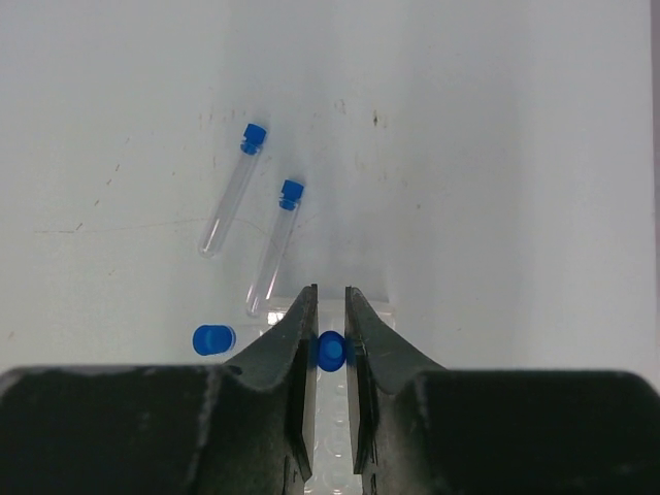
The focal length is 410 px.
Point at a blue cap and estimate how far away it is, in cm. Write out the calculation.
Pixel: (211, 339)
Edges: (193, 340), (235, 340)
Size in the image = 235 − 193 = 42 px
True size ≈ 1.9 cm
Distance from the camera = focal length × true size / size in the image = 410 × 1.9 / 42 = 18.5 cm
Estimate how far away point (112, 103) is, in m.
0.261
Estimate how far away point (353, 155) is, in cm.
25.1
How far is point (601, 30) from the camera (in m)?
0.245
